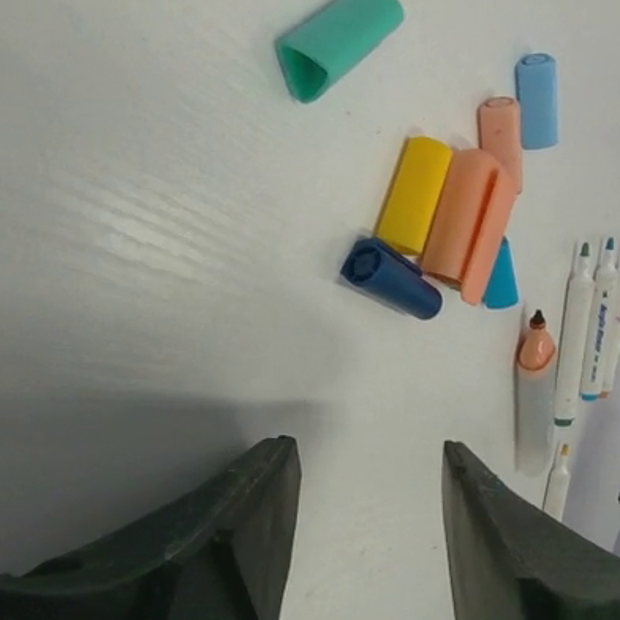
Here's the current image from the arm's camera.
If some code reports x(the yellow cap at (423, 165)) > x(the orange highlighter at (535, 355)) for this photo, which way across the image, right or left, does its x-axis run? left
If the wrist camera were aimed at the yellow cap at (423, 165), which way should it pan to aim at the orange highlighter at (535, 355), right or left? right
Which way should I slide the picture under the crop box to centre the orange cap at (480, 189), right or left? left
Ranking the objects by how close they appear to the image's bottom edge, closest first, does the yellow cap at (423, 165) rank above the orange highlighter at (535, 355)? no
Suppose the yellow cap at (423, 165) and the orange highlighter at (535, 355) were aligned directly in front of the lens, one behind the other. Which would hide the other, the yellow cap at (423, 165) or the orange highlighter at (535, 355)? the yellow cap
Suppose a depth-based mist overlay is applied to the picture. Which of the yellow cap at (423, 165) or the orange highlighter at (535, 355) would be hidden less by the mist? the yellow cap
